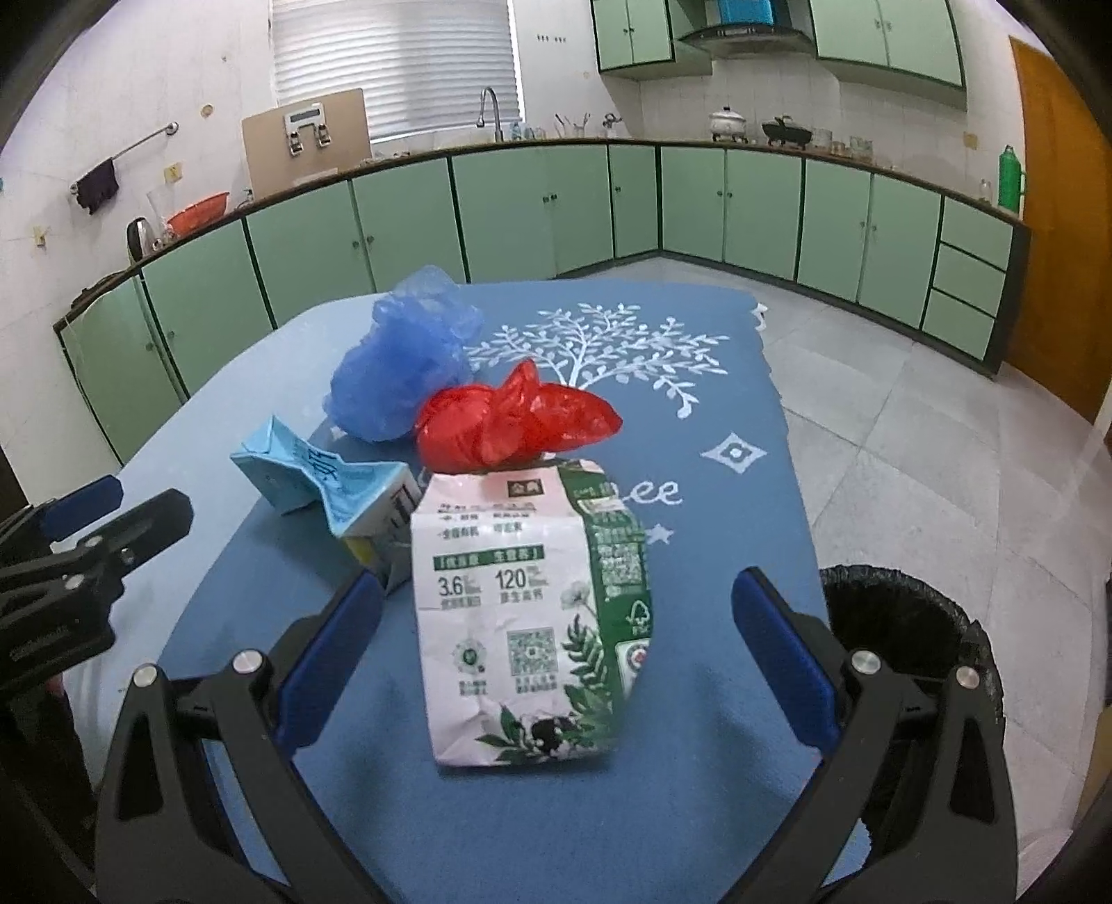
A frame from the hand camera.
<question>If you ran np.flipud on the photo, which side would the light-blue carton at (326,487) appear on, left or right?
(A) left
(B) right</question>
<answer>A</answer>
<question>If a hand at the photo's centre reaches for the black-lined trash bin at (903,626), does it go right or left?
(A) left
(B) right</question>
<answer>B</answer>
